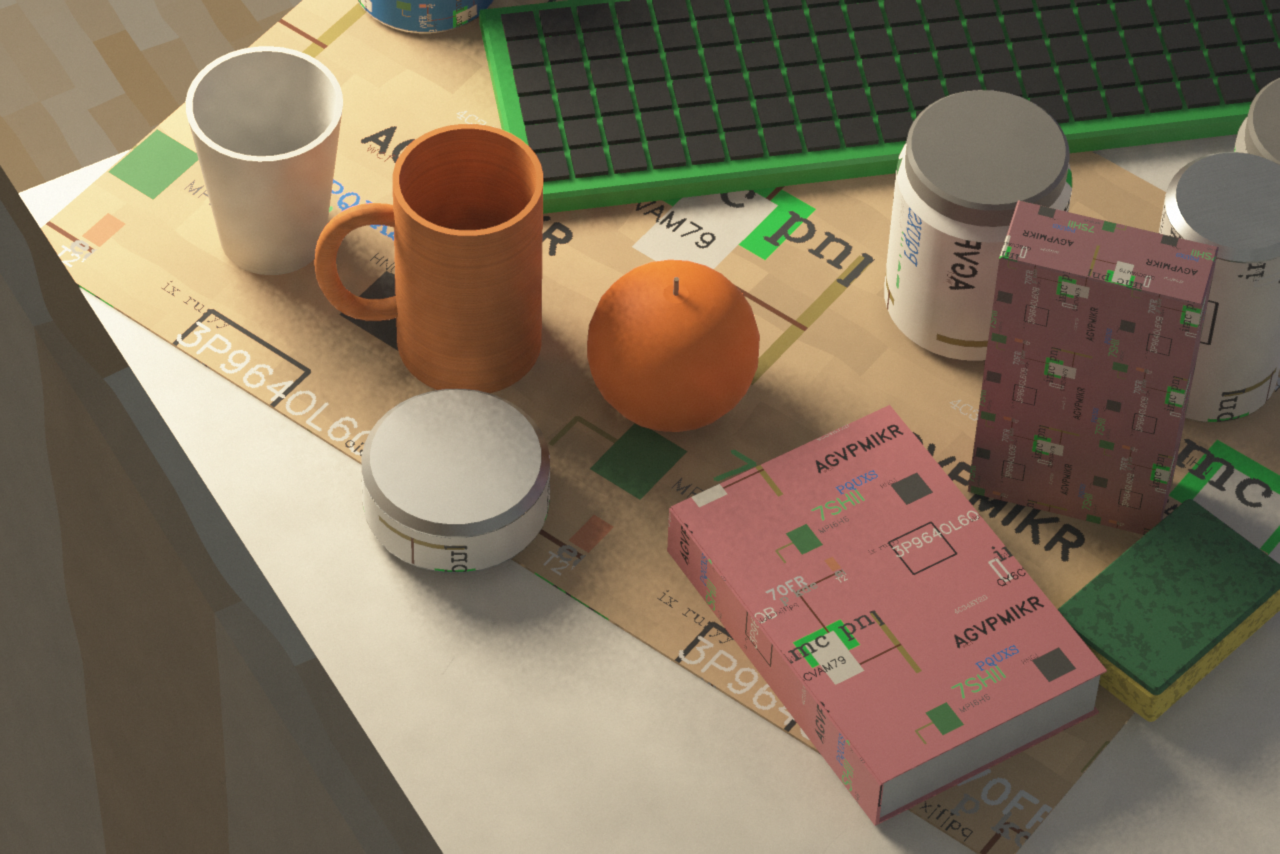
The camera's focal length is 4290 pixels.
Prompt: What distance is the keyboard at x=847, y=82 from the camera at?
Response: ~210 cm

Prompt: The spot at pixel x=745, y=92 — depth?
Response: ~209 cm

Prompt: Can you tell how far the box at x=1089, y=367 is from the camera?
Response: ~187 cm

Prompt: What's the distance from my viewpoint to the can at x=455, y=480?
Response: ~192 cm

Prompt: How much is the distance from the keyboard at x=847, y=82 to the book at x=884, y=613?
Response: ~33 cm

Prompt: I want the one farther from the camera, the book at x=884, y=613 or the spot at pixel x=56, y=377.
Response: the book at x=884, y=613

